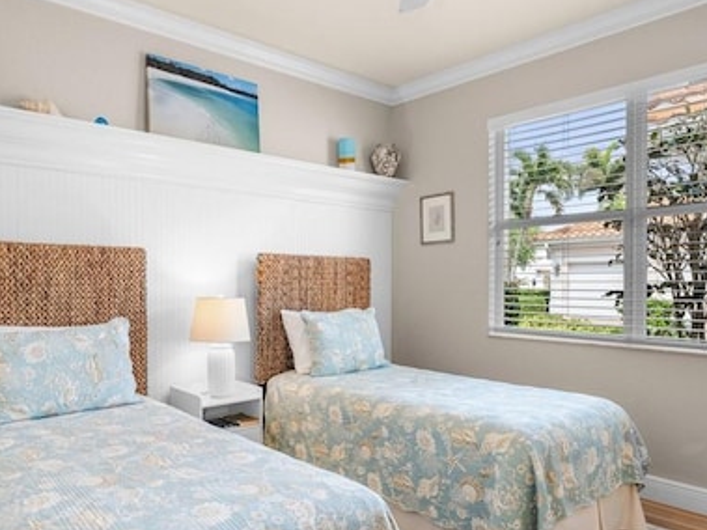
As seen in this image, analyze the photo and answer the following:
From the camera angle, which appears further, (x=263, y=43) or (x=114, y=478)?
(x=263, y=43)

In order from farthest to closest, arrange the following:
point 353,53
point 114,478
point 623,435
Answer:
point 353,53 → point 623,435 → point 114,478

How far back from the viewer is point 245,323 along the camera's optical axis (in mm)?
3259

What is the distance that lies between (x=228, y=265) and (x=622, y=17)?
2630 mm

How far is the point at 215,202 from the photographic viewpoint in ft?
11.8

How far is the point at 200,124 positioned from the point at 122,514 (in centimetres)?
256

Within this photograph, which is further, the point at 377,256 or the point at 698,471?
the point at 377,256

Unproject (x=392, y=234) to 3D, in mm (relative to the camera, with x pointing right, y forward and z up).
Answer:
(299, 4728, 237)

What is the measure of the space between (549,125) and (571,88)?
0.82ft

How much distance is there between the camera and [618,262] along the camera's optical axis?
3498 millimetres

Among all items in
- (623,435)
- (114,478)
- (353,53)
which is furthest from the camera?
(353,53)

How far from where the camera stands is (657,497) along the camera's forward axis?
10.8ft

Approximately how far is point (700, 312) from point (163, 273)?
9.42 ft

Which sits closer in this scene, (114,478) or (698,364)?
(114,478)

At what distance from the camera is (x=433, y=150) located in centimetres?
444

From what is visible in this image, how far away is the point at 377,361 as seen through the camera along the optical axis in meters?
3.76

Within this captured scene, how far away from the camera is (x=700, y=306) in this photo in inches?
125

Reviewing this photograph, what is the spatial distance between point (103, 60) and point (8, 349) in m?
1.65

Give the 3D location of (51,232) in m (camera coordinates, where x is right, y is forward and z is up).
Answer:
(-1.51, 2.93, 0.16)

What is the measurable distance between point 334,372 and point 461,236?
1.39 meters

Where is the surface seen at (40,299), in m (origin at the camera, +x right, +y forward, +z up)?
(-1.51, 2.80, -0.17)

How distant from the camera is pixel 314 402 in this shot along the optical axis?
126 inches

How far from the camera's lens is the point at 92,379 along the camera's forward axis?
2.52m
